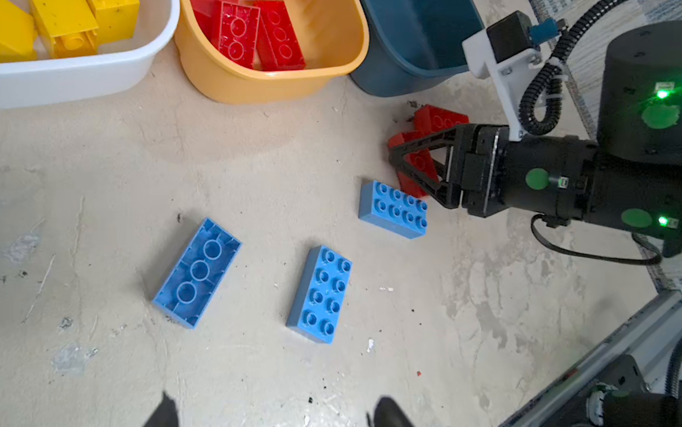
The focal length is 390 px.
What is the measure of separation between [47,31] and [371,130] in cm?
28.0

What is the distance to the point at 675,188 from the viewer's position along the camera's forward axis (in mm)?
266

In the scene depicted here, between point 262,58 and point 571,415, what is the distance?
1.456 feet

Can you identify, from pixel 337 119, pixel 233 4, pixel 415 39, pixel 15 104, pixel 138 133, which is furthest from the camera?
pixel 415 39

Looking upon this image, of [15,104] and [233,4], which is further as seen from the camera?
[233,4]

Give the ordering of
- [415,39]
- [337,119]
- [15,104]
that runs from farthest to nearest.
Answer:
[415,39], [337,119], [15,104]

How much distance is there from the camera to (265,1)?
32.8 centimetres

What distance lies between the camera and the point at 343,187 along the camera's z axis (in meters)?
0.360

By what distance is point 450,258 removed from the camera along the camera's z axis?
0.416m

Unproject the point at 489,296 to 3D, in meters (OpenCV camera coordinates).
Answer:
(0.148, 0.079, 0.435)

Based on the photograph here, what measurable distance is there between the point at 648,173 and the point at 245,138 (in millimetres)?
274

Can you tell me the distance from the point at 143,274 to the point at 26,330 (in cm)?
7.1

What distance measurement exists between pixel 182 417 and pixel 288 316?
0.097m

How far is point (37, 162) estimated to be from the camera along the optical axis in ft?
0.738

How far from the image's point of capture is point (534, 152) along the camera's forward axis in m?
0.317

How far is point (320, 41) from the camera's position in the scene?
37.4 centimetres

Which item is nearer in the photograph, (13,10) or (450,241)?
(13,10)

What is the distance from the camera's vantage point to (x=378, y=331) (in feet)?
1.133

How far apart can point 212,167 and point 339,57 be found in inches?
6.07

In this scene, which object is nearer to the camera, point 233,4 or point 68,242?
point 68,242

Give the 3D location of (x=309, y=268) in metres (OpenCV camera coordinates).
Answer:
(-0.027, 0.040, 0.310)

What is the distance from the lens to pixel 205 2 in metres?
0.287

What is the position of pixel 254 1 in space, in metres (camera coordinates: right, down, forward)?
(-0.076, -0.173, 0.323)
